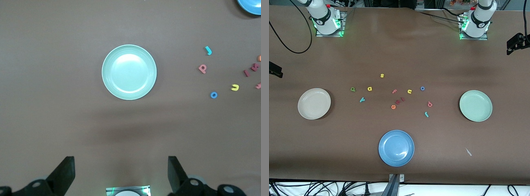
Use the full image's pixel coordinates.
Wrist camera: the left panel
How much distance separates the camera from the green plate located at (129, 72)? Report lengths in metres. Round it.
0.58 metres.
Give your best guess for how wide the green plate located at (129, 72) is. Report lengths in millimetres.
198 millimetres.
